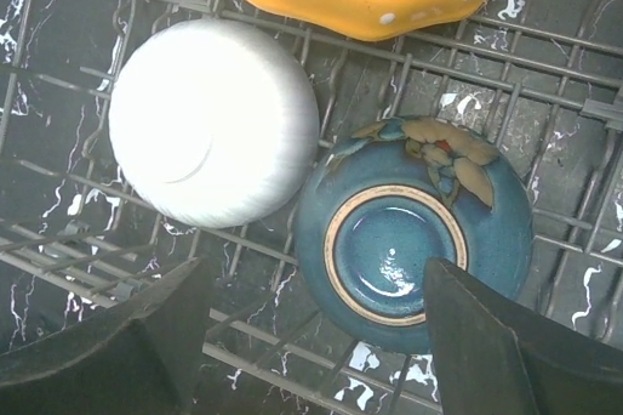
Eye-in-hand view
Input: Does a forward move of 20 cm leave the gripper's fingertips short of the white bowl at (213, 109)?
[A] Yes
[B] No
Output: B
Input: Toward the white bowl at (213, 109) in the image: is the blue bowl at (413, 194) moved up or down?
[A] up
[B] down
Output: A
Input: Which side of the blue bowl at (413, 194) are the gripper jaws on in the image, right or left?
[A] right
[B] left
Output: B
Input: Toward which side of the frame must the white bowl at (213, 109) be moved to get to the blue bowl at (413, 194)? Select left or right.
[A] right
[B] left
Output: A
